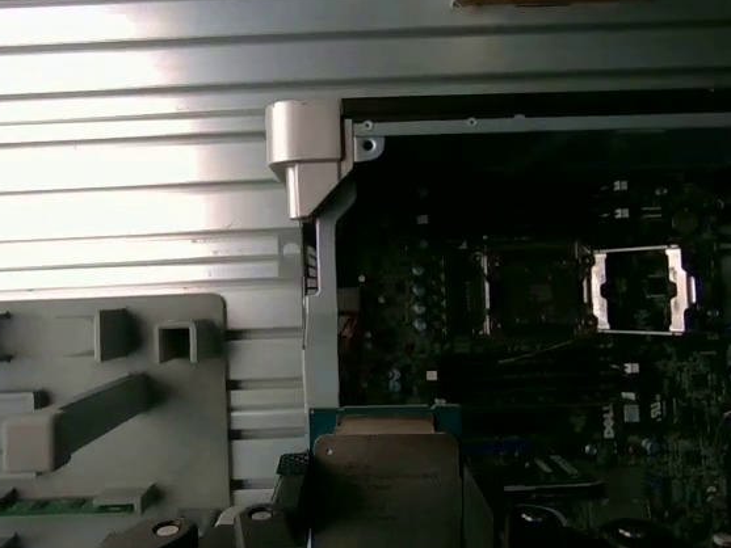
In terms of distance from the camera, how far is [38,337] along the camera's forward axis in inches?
15.90

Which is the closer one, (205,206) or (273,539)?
(273,539)

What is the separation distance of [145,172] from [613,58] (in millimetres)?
392

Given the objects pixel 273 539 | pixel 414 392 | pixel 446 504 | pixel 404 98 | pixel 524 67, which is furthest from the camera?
pixel 524 67

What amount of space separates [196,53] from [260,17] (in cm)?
6.0

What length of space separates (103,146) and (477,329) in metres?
0.332

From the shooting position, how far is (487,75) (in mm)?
423

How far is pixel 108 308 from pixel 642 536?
1.316ft

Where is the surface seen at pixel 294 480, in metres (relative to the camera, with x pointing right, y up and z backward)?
(-0.019, -0.054, -0.135)

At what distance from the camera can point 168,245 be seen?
415mm

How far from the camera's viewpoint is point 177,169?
1.367ft

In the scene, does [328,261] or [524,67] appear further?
[524,67]

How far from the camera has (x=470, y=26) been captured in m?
0.423

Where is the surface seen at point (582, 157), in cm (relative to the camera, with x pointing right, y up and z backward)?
(15.0, 8.1, -36.3)

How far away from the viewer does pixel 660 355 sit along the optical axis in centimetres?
40.2

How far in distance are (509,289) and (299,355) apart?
171 millimetres

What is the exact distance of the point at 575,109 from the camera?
251 mm

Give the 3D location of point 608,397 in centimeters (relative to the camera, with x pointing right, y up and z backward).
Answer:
(18.4, -9.4, -39.7)

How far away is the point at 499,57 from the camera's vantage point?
0.423 m

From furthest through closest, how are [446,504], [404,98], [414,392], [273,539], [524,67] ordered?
[524,67] → [414,392] → [404,98] → [446,504] → [273,539]

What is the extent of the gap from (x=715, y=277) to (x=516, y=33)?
24.8cm

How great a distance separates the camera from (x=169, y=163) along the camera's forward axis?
417 mm

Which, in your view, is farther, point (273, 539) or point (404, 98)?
point (404, 98)
